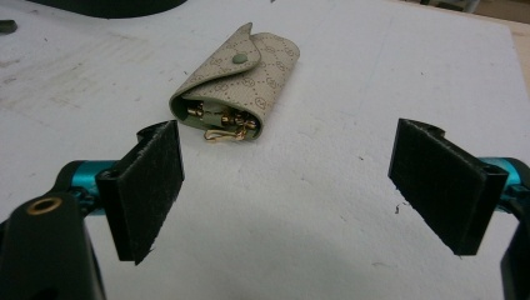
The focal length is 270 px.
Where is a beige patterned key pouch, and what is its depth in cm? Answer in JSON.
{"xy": [238, 78], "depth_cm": 17.8}
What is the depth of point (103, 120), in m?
0.186
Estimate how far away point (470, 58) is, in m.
0.261
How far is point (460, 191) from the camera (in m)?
0.074
